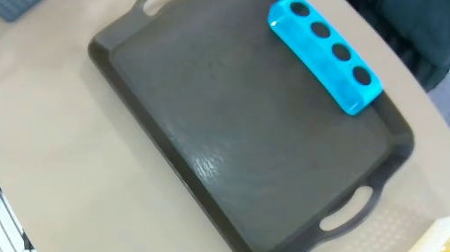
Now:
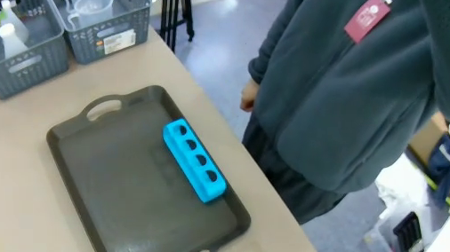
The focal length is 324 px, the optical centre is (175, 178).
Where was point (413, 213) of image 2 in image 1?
out of view
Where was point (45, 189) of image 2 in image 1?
[104, 131]
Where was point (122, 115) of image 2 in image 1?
[195, 2]
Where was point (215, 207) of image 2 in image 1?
[365, 120]
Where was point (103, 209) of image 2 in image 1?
[204, 146]
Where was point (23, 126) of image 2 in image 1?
[49, 47]
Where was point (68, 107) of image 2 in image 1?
[111, 6]
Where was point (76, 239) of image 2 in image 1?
[170, 199]
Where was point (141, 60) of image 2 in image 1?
out of view
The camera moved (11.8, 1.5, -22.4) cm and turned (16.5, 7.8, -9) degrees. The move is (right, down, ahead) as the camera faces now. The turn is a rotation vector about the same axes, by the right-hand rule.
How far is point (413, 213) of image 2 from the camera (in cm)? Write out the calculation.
In image 1: out of view, so can't triangulate
Depth by eye ≈ 133.4 cm
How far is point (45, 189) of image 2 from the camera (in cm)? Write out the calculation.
In image 1: (104, 131)
Lens distortion: too large to triangulate
Depth by eye ≈ 63.3 cm
